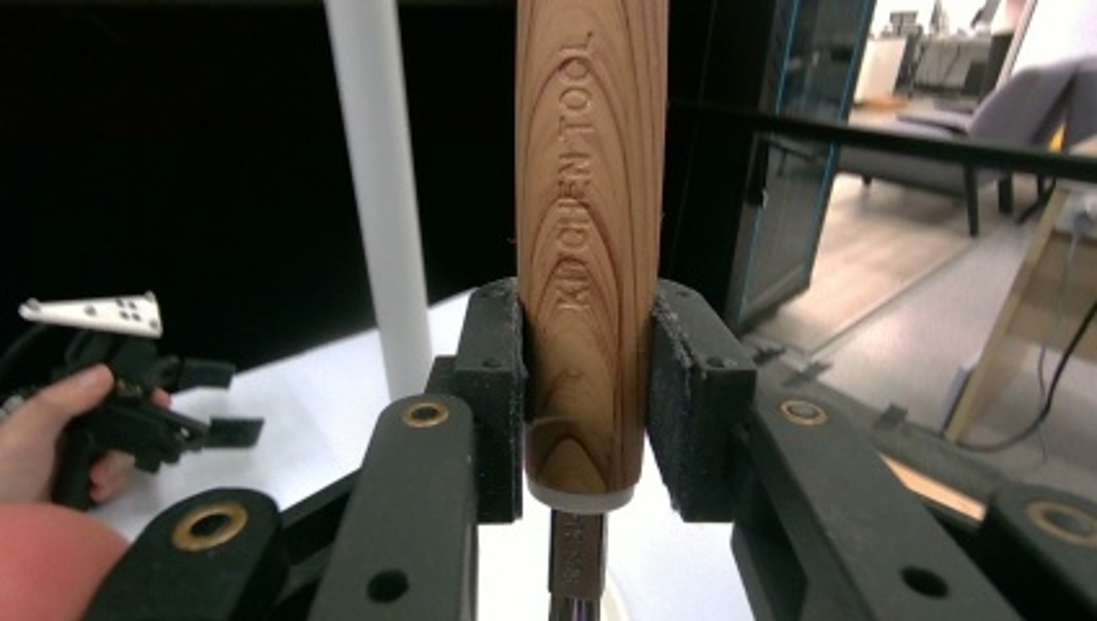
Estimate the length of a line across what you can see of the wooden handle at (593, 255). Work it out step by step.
True size ≈ 2.2 cm
Edge pixels: (518, 253), (658, 257)
Size in pixels = √((658 − 518)² + (257 − 253)²) = 140 px
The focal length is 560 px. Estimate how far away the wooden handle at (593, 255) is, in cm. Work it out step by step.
Distance = focal length × true size ÷ size in pixels = 560 × 2.2 ÷ 140 = 8.8 cm
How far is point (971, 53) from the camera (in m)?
3.79
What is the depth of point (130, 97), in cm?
93.5
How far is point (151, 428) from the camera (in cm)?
37.8
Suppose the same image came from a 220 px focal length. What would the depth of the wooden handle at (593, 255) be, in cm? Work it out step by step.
Distance = focal length × true size ÷ size in pixels = 220 × 2.2 ÷ 140 = 3.5 cm
